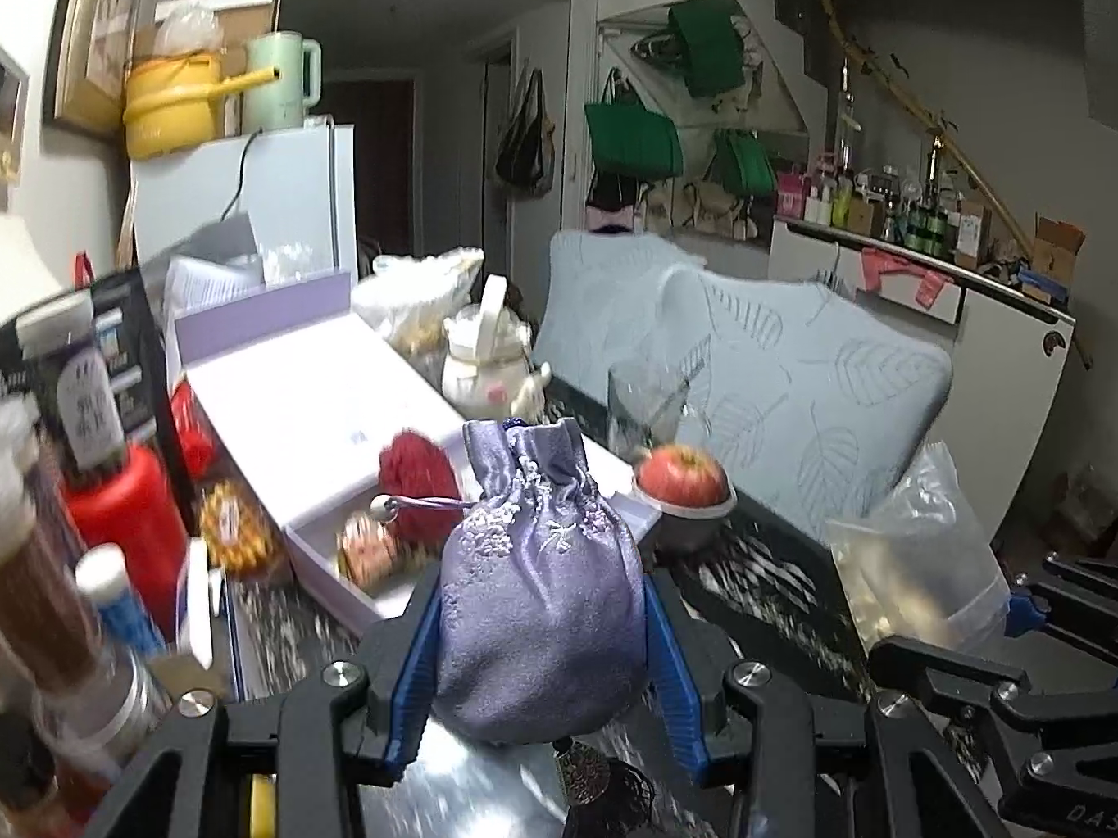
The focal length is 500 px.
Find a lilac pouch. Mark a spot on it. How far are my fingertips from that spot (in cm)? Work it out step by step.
Where the fingertips would meet: at (539, 577), depth ≈ 13.1 cm
Lilac pouch: at (544, 645), depth ≈ 9.4 cm
Ahead = object depth − fingertip depth = 9.4 − 13.1 = -3.7 cm
Right of the fingertips ≈ 0.1 cm
Down from the fingertips ≈ 0.4 cm
Distance = √(ahead² + right² + down²) = √((-3.7)² + 0.1² + 0.4²) = 3.7 cm
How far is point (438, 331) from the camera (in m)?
0.615
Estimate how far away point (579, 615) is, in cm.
9.6
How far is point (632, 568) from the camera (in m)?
0.110
